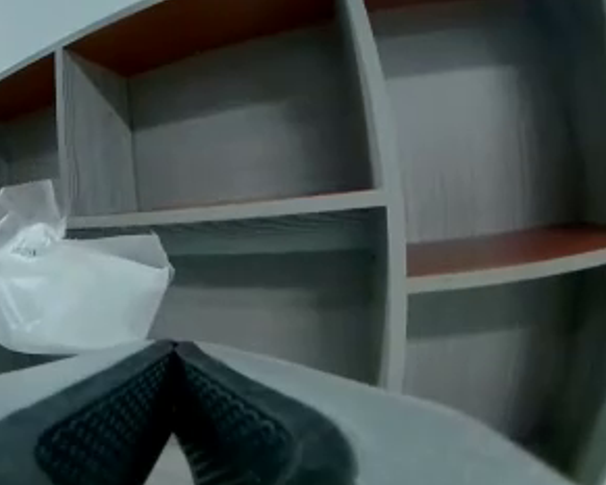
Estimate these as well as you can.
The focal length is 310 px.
* **larger camera distance point (84, 175) or point (244, 159):** point (244, 159)
* **measured depth of point (30, 146) (metres):** 0.379
* **point (205, 381) depth (from camera) (metres):** 0.091
* **camera-to-point (111, 207) distance (metres):** 0.326
* **point (186, 323) distance from lens (metres):** 0.408
* **sensor-to-point (257, 346) distance (metres):** 0.401
* **3D distance between point (30, 146) and point (84, 175) (metres):** 0.261
* **Distance (point (244, 159), point (186, 323)) (metres):** 0.235
